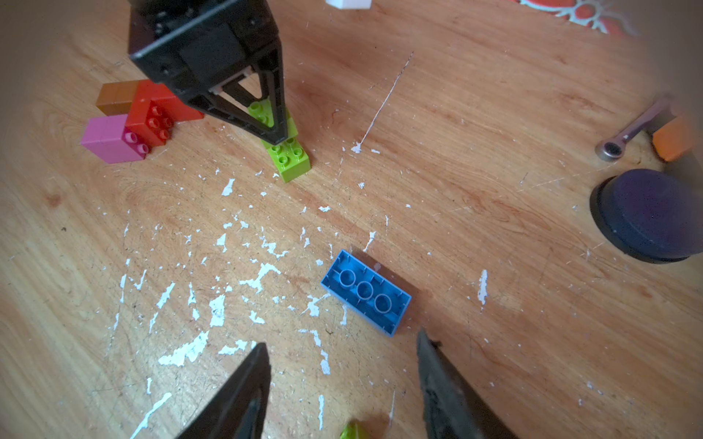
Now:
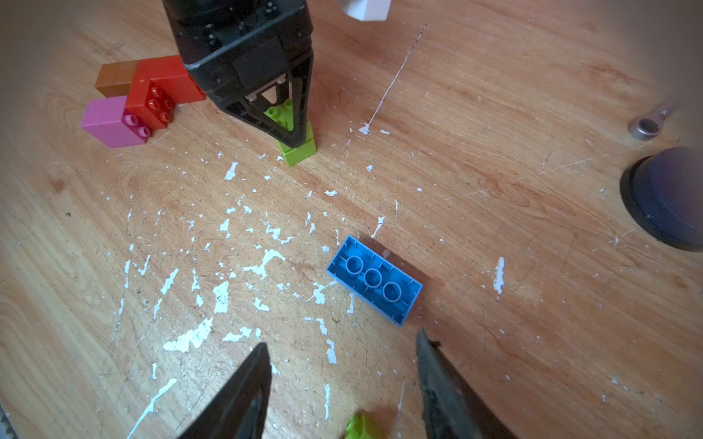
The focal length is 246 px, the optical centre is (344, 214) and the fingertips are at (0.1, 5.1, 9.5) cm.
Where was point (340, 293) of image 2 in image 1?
[333, 305]
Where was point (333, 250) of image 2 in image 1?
[326, 263]
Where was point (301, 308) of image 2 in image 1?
[296, 320]
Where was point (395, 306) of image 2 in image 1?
[386, 317]
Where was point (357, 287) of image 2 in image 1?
[350, 299]
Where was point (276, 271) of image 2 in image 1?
[271, 285]
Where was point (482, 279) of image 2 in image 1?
[467, 291]
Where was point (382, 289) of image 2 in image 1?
[373, 301]
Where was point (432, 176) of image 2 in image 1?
[420, 193]
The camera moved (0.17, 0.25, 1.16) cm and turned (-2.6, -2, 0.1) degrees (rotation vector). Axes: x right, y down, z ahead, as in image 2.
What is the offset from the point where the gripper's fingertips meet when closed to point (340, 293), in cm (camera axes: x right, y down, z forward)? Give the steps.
Same point in image 1: (333, 305)
Lens distortion: small
Without the rotation = (333, 305) rotated by (2.6, 2, -0.1) degrees = (342, 292)
Parallax in x = 342 - 340 = 2 px, too small to triangulate
Depth: about 19.8 cm
Right of the camera: about -0.3 cm
Down from the camera: about 5.9 cm
From the fingertips = (right, down, depth) - fingertips = (-0.3, 5.9, 19.8) - (0.1, 5.1, 9.5) = (-0.4, 0.8, 10.3) cm
If I closed now, would that point be between the fingertips? no
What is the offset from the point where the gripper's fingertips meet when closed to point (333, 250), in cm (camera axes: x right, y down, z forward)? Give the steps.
Same point in image 1: (326, 263)
Lens distortion: small
Without the rotation = (326, 263) rotated by (2.6, 2, -0.1) degrees = (335, 251)
Parallax in x = 335 - 333 = 2 px, too small to triangulate
Depth: about 21.1 cm
Right of the camera: about -0.9 cm
Down from the camera: about 2.9 cm
From the fingertips = (right, down, depth) - fingertips = (-0.9, 2.9, 21.1) - (0.1, 5.1, 9.5) = (-1.0, -2.2, 11.6) cm
If I closed now, would that point be between the fingertips? no
